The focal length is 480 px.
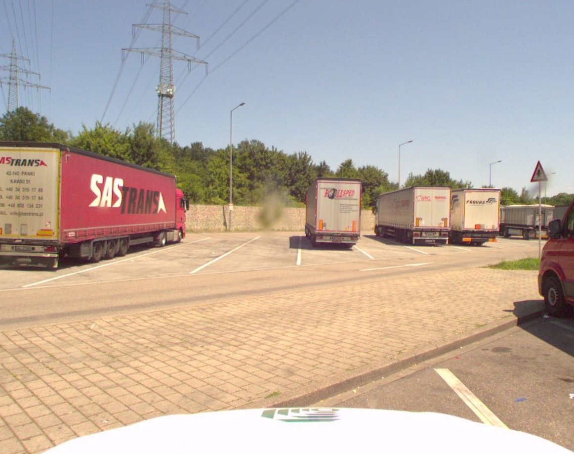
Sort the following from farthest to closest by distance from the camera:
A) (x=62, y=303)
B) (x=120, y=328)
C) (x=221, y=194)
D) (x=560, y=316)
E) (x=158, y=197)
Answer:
(x=221, y=194), (x=158, y=197), (x=62, y=303), (x=560, y=316), (x=120, y=328)

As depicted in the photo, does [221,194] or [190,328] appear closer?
[190,328]

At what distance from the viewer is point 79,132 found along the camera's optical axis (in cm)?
4278

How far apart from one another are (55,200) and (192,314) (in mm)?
9403

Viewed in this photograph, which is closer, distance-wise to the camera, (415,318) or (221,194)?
(415,318)

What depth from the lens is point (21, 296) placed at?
34.8 ft

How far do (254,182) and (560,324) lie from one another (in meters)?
49.5

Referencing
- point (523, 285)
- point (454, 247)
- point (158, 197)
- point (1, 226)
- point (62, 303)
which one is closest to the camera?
point (62, 303)

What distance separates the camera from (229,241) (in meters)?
33.1

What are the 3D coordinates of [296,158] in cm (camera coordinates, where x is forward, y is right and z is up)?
(6063, 114, 860)

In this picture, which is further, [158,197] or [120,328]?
[158,197]

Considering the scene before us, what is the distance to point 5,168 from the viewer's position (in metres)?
15.2

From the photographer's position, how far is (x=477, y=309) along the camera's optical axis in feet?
26.5

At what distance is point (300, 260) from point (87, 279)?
30.1ft

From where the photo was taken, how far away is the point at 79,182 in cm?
1639

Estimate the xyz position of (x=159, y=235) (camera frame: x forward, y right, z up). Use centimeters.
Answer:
(2596, -689, -46)

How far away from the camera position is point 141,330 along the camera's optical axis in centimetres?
645

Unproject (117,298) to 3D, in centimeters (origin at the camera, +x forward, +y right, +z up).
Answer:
(1018, -359, -148)

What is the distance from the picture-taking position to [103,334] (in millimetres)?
6217

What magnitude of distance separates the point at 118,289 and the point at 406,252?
17943 millimetres

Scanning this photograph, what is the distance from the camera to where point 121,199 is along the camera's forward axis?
2023 cm

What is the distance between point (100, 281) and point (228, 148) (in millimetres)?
44444

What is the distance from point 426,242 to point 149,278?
22.3 metres
